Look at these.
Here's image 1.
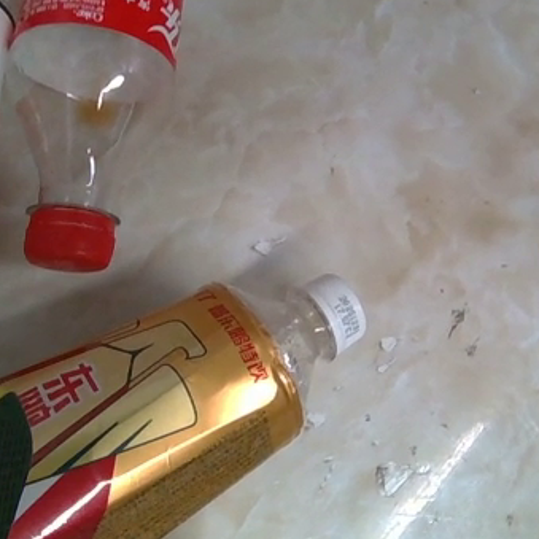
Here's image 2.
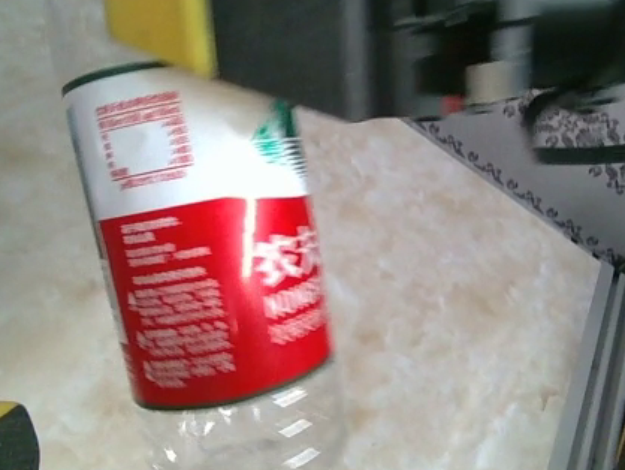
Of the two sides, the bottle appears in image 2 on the left.
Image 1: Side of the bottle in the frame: left.
